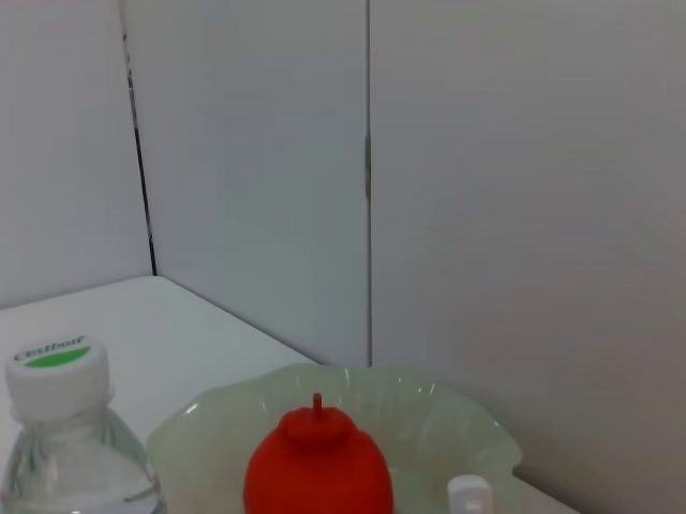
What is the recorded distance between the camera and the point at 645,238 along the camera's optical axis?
33.6cm

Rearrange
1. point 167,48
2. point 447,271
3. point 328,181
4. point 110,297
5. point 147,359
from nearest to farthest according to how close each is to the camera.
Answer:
point 447,271 → point 328,181 → point 147,359 → point 167,48 → point 110,297

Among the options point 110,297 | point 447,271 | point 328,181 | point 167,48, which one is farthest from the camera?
point 110,297

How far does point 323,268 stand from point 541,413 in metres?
0.223

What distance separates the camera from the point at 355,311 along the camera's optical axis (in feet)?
1.757

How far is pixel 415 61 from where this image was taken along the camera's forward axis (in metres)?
0.424

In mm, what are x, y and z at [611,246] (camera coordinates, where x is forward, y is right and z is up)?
(351, 140, 6)

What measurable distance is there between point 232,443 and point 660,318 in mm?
266

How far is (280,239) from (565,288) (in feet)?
0.957

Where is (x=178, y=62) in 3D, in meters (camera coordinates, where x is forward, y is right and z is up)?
(0.662, -0.174, 0.199)

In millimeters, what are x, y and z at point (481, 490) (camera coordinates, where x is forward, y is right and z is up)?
(226, 46, -80)

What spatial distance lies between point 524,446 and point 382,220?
7.30 inches

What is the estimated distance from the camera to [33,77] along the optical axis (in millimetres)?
693

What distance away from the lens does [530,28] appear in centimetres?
35.7

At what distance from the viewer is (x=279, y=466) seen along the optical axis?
1.187 feet

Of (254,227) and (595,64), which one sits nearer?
(595,64)

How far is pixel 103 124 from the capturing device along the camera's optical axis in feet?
2.458

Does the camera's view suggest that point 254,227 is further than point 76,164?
No

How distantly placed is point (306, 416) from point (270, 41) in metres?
0.318

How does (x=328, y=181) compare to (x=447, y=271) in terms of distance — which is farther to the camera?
(x=328, y=181)

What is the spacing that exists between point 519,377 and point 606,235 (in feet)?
0.378

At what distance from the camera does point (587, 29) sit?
0.333m

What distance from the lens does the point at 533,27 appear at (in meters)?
0.356
